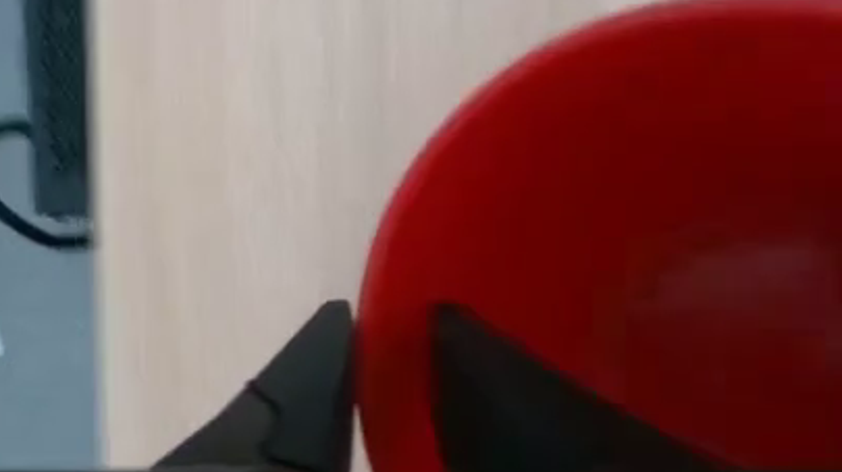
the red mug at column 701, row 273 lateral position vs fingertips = 6 centimeters to the right
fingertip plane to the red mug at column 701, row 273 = 2 centimeters
